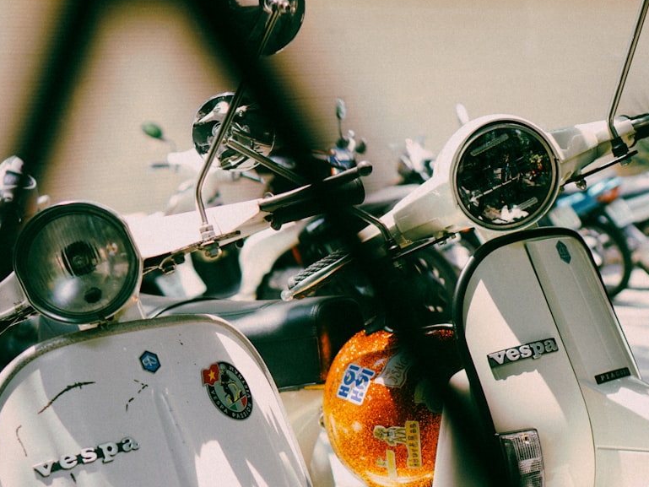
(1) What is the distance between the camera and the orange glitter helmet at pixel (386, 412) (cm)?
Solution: Approximately 183.3 cm
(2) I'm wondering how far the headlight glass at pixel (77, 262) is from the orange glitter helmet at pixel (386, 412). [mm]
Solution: Approximately 554 mm
